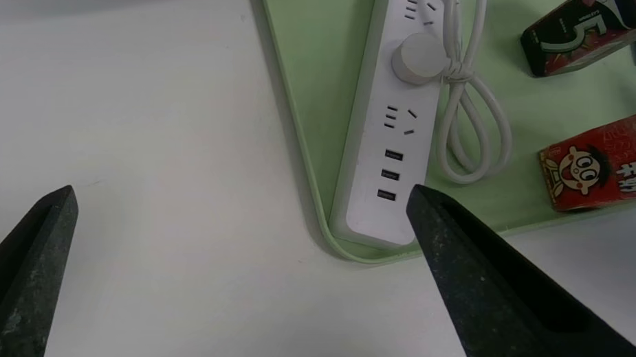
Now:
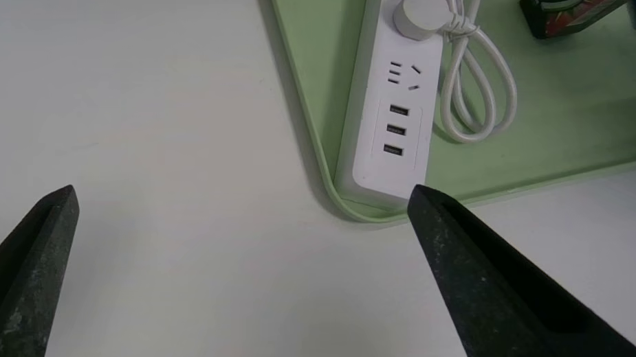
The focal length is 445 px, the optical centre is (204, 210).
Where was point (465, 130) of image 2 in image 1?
[460, 170]
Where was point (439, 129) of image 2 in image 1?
[434, 170]
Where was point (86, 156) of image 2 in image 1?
[91, 194]
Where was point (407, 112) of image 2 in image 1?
[401, 157]
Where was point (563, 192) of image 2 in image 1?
[555, 232]
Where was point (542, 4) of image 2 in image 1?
[541, 44]
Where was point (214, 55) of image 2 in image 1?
[216, 94]
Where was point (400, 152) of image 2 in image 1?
[393, 197]
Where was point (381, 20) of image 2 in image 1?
[379, 64]
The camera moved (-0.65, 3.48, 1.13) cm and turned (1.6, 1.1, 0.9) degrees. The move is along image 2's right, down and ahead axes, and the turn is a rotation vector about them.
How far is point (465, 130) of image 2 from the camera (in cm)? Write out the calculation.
Same point in image 1: (460, 170)
Lens distortion: small
Without the rotation = (460, 170) rotated by (-1.6, -1.1, -0.9) degrees = (448, 179)
Disparity in y = 179 - 130 = 49 px
Pixels from centre = 179 - 210 = -31 px
Depth = (focal length * move down - pixels from centre * move ahead) / disparity = (445 * 3.48 - (-31) * 1.13) / 49 = (1548.6 - (-35.03)) / 49 = 1583.63 / 49 = 32.3 cm
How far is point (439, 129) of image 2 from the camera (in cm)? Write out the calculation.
Same point in image 1: (434, 170)
Lens distortion: small
Without the rotation = (434, 170) rotated by (-1.6, -1.1, -0.9) degrees = (422, 179)
Disparity in y = 179 - 129 = 50 px
Pixels from centre = 179 - 210 = -31 px
Depth = (focal length * move down - pixels from centre * move ahead) / disparity = (445 * 3.48 - (-31) * 1.13) / 50 = (1548.6 - (-35.03)) / 50 = 1583.63 / 50 = 31.7 cm
